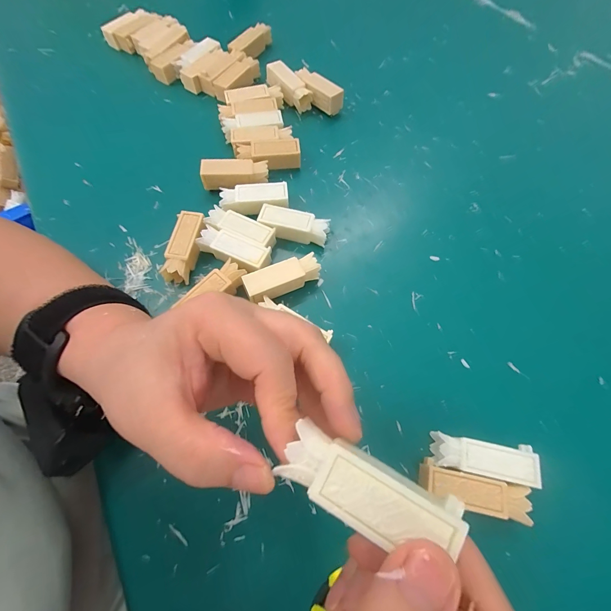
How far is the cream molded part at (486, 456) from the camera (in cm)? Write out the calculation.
Endpoints: (430, 444), (541, 470)
Real size ≈ 7.4 cm
Size in the image = √((541 − 430)² + (470 − 444)²) = 114 px
Focal length ≈ 310 px
Depth = focal length × real size / size in the image = 310 × 7.4 / 114 = 20.1 cm
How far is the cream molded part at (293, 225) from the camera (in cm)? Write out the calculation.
Endpoints: (258, 215), (328, 232)
Real size ≈ 6.4 cm
Size in the image = √((328 − 258)² + (232 − 215)²) = 72 px
Depth = focal length × real size / size in the image = 310 × 6.4 / 72 = 27.6 cm
